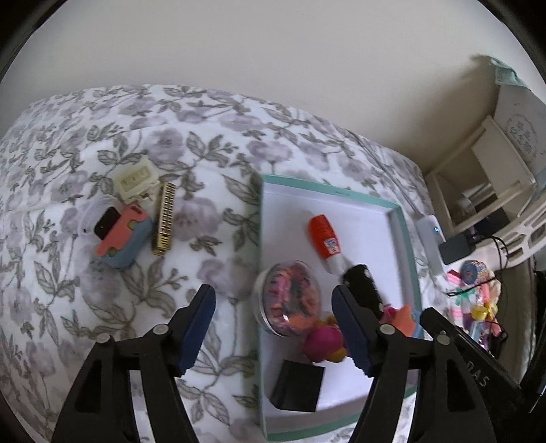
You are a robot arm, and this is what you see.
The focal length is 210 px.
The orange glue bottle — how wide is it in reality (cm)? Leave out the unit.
2.8

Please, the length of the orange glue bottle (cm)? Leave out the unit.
7.7

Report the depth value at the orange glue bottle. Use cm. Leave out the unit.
24.1

